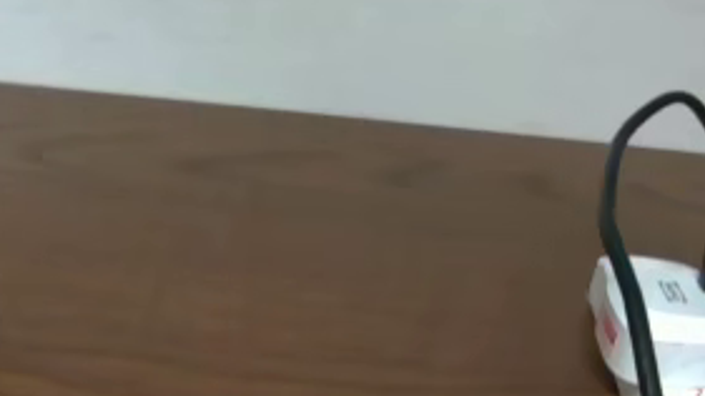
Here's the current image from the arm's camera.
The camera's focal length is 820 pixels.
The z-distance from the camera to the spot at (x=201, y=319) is 39 centimeters.
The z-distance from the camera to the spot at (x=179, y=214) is 48 centimeters.
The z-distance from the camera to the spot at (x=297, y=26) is 60 centimeters.
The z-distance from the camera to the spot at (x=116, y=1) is 60 centimeters.
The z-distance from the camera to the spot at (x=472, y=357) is 38 centimeters.
